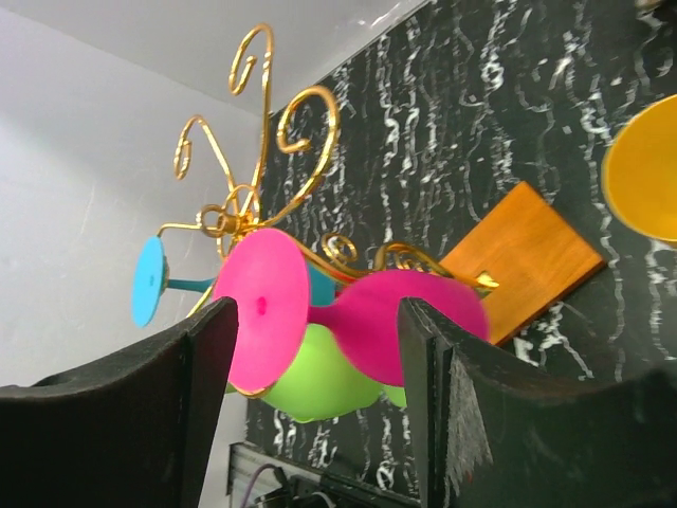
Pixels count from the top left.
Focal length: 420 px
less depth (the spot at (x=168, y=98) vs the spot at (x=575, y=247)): The spot at (x=575, y=247).
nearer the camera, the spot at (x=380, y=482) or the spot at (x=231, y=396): The spot at (x=380, y=482).
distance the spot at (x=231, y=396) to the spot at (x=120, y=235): 14.9 inches.
